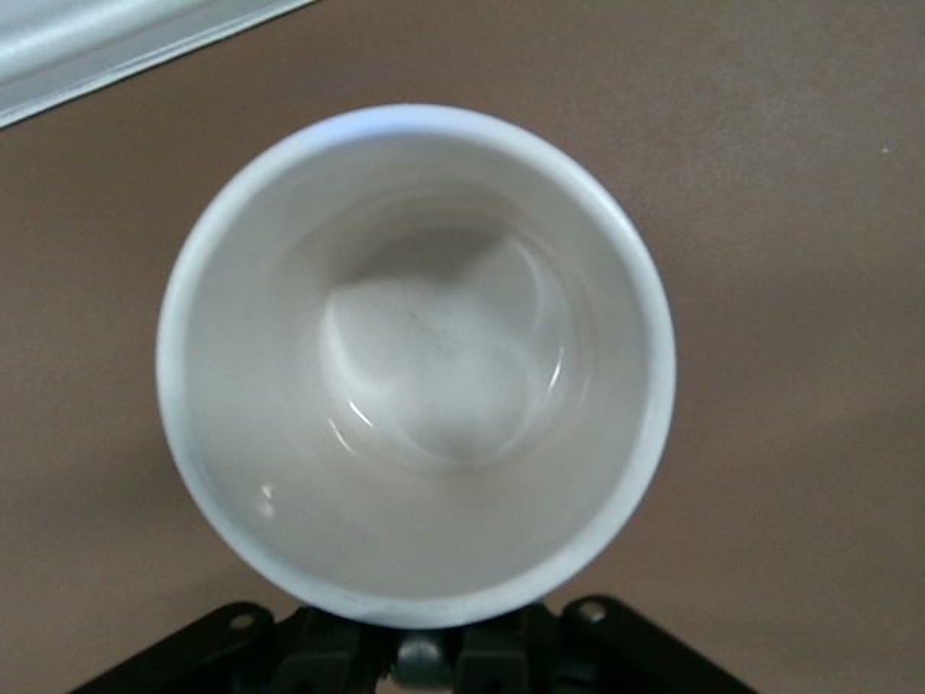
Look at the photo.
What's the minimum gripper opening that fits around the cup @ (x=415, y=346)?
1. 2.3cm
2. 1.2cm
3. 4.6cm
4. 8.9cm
4
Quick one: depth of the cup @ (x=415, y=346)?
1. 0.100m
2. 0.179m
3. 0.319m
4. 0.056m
2
